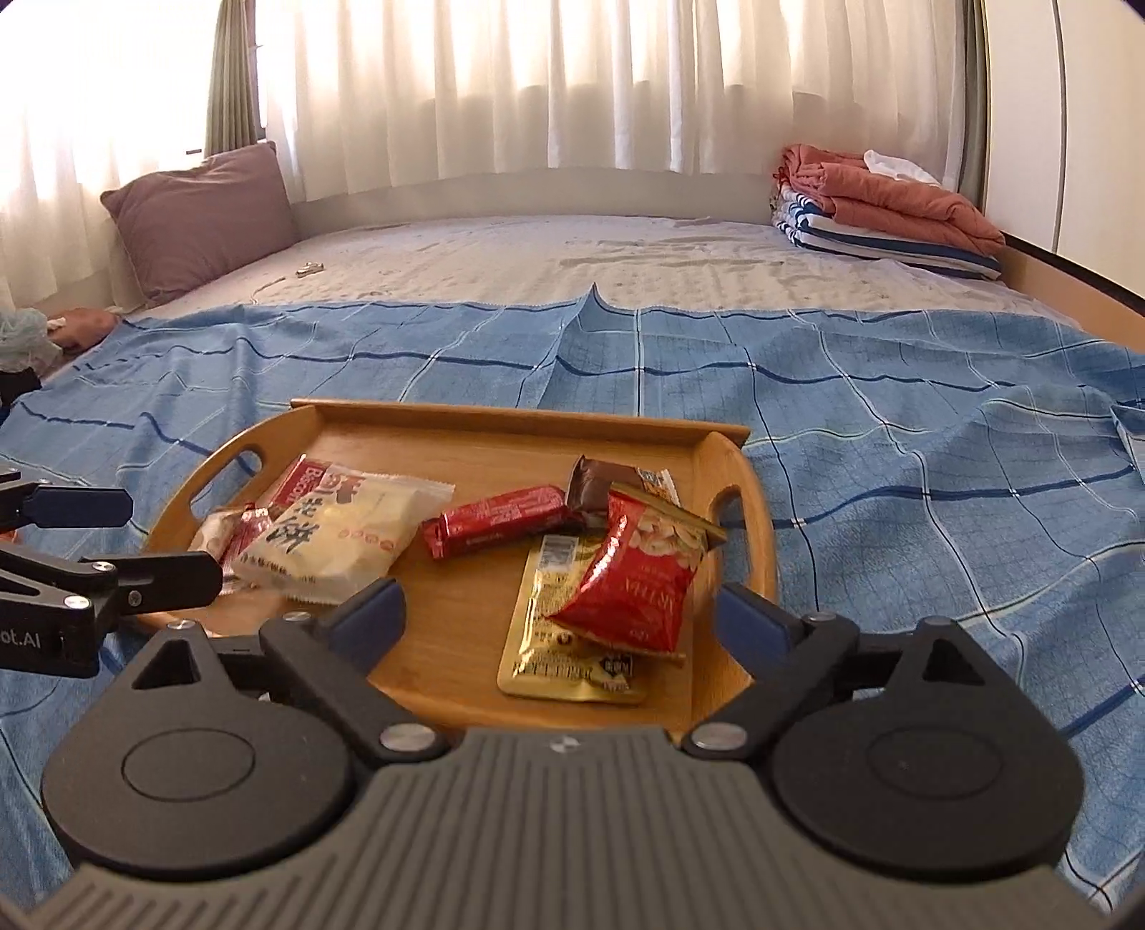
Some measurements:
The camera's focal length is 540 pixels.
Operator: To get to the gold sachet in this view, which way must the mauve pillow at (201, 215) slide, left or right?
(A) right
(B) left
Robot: A
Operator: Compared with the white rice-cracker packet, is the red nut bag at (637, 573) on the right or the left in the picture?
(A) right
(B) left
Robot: A
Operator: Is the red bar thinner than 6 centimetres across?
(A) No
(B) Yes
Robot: B
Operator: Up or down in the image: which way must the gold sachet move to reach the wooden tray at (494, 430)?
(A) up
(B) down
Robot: A
